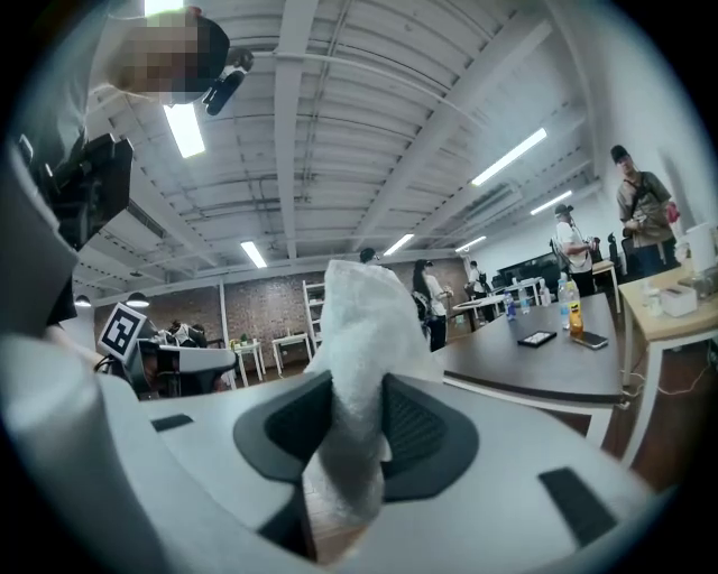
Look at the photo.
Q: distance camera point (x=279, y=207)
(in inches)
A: 104.3 in
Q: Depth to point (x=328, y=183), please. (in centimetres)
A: 235.7 cm
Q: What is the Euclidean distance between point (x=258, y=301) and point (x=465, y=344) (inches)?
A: 179.9 in
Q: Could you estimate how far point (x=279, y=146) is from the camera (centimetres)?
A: 126.1 cm
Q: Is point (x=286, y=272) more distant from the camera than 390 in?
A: no
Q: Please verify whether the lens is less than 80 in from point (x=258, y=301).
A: no
